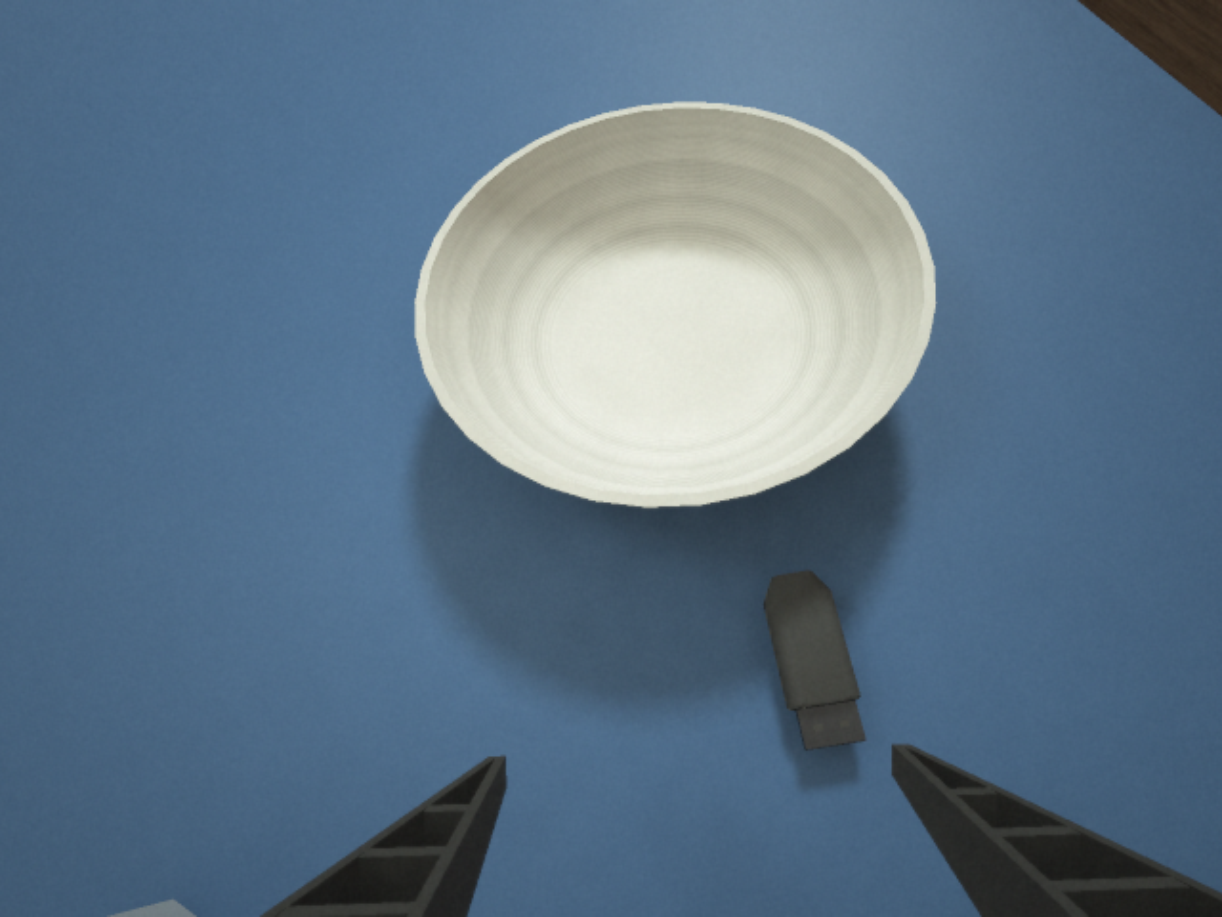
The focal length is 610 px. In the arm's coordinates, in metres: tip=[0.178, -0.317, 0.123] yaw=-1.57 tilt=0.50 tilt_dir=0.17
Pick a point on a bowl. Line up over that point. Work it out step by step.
Bowl: at (674, 304)
Going straight down, the gripper lands at: (701, 764)
Error right in the picture: about 0.000 m
Error up in the picture: about 0.138 m
Picture right, in the arm's axes = (cos(yaw), sin(yaw)) = (cos(-1.57), sin(-1.57)) = (0.001, -1.000)
Picture up, in the arm's axes = (-sin(yaw), cos(yaw)) = (1.000, 0.001)
Move = error right * picture right + error up * picture up = 0.000 * (0.001, -1.000) + 0.138 * (1.000, 0.001) = (0.138, 0.000) m
Goal = tip + move = (0.178, -0.317) + (0.138, 0.000) = (0.316, -0.317) m
Distance to move = sqrt(0.138^2 + 0.000^2) = 0.138 m
Lined up to begin with (within 0.02 m)? 0.138 >= 0.02, so no
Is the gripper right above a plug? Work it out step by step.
Plug: at (814, 660)
Going straight down, the gripper lands at: (701, 764)
Error right in the picture: about 0.028 m
Error up in the picture: about 0.022 m
Picture right, in the arm's axes = (cos(yaw), sin(yaw)) = (cos(-1.57), sin(-1.57)) = (0.001, -1.000)
Picture up, in the arm's axes = (-sin(yaw), cos(yaw)) = (1.000, 0.001)
Move = error right * picture right + error up * picture up = 0.028 * (0.001, -1.000) + 0.022 * (1.000, 0.001) = (0.022, -0.028) m
Goal = tip + move = (0.178, -0.317) + (0.022, -0.028) = (0.200, -0.345) m
Distance to move = sqrt(0.022^2 + (-0.028)^2) = 0.036 m
Lined up (within 0.02 m)? 0.036 >= 0.02, so no
